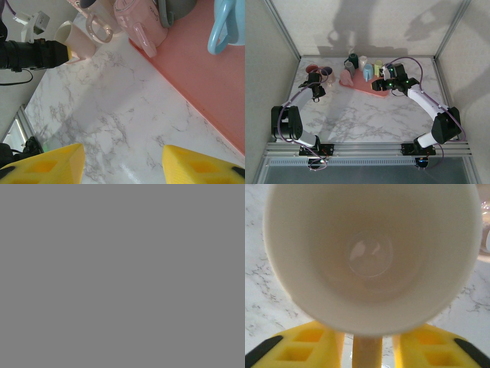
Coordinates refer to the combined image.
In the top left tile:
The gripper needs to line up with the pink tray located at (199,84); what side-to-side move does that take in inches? Looks like 5.3 in right.
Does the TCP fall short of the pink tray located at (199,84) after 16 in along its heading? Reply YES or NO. NO
